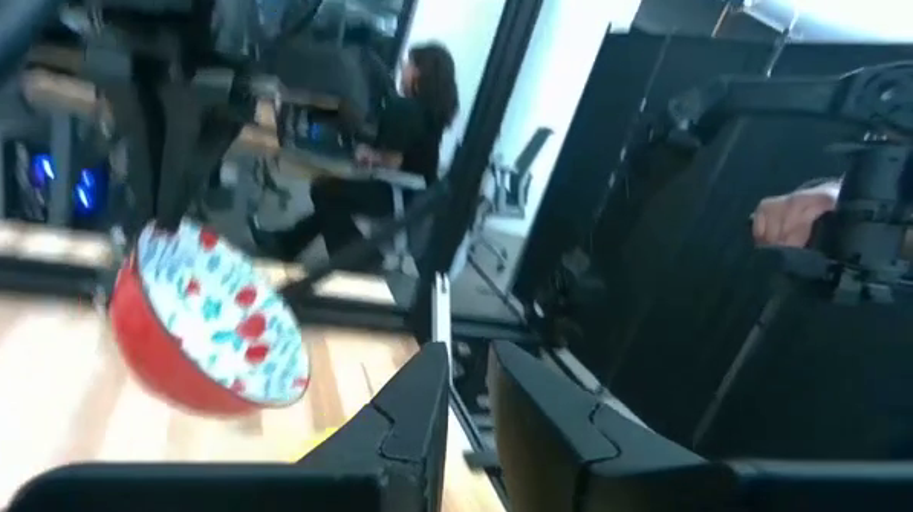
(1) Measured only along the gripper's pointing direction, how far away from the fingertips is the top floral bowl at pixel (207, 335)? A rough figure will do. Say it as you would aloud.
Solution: One hundred fifty-three millimetres
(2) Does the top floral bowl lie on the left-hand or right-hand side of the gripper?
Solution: Left
